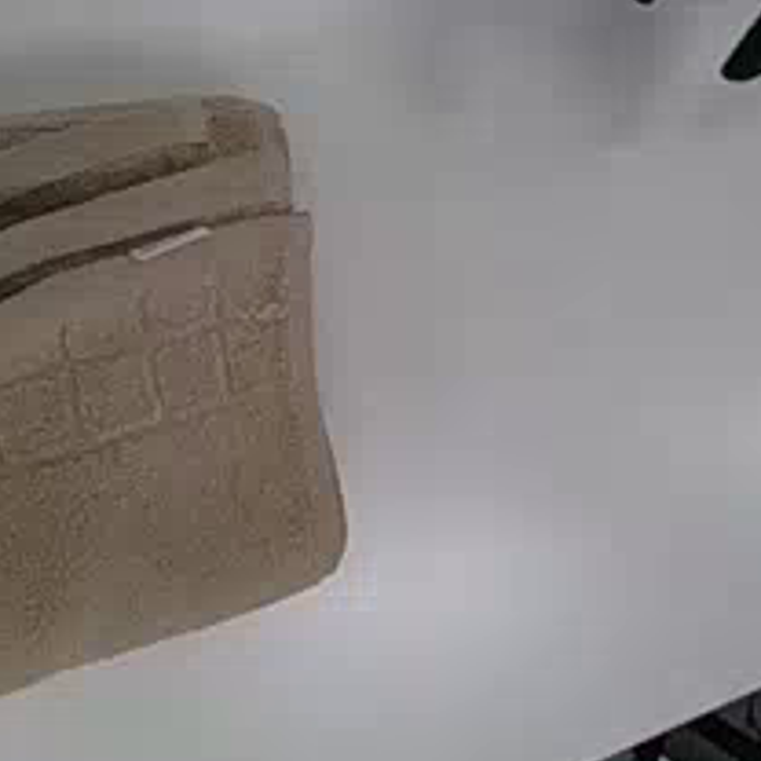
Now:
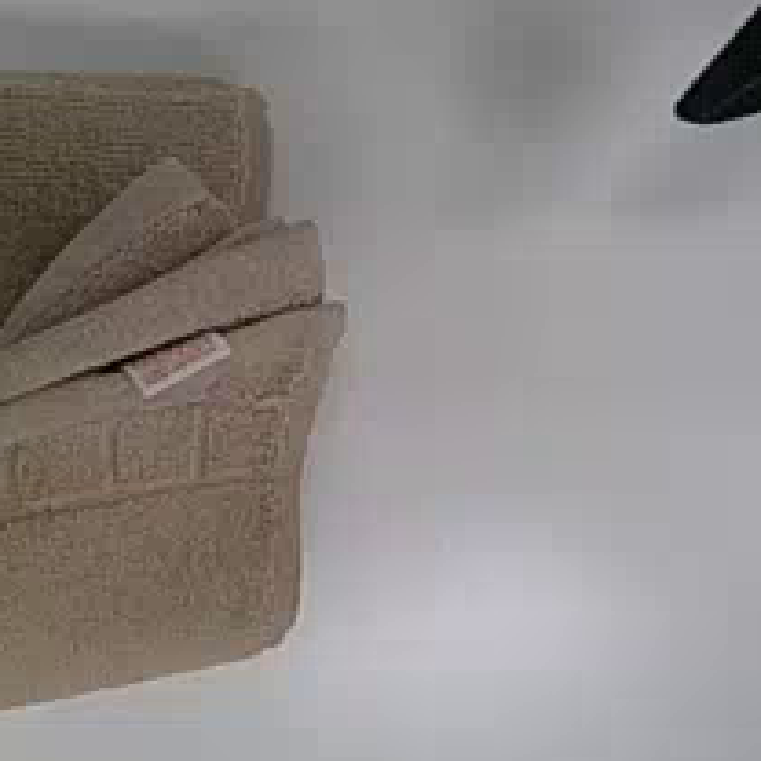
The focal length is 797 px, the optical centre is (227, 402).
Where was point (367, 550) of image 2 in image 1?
[385, 495]
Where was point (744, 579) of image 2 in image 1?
[690, 490]
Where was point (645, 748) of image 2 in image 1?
[623, 647]
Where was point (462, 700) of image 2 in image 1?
[472, 621]
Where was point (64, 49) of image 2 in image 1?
[109, 79]
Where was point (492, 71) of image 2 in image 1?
[457, 73]
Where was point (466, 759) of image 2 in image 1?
[478, 673]
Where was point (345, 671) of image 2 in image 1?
[374, 605]
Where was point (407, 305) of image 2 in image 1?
[404, 278]
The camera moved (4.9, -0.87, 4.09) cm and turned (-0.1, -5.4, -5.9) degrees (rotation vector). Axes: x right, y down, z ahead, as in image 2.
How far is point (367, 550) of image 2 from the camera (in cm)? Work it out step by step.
Same point in image 1: (385, 495)
Lens distortion: small
With the camera's turn undone = (385, 495) rotated by (0.1, 5.4, 5.9) degrees = (454, 516)
Parallax in x = 454 − 367 = 87 px
Pixels from centre = 454 − 227 = 227 px
Depth = (focal length × move right − pixels from centre × move ahead) ÷ parallax = (797 × 4.9 − 227 × 4.09) ÷ 87 = (3905.3 − 928.43) ÷ 87 = 2976.87 ÷ 87 = 34.2 cm
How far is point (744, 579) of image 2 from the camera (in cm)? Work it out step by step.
Same point in image 1: (690, 490)
Lens distortion: small
With the camera's turn undone = (690, 490) rotated by (0.1, 5.4, 5.9) degrees = (784, 548)
Parallax in x = 784 − 744 = 40 px
Pixels from centre = 784 − 227 = 557 px
Depth = (focal length × move right − pixels from centre × move ahead) ÷ parallax = (797 × 4.9 − 557 × 4.09) ÷ 40 = (3905.3 − 2278.13) ÷ 40 = 1627.17 ÷ 40 = 40.7 cm
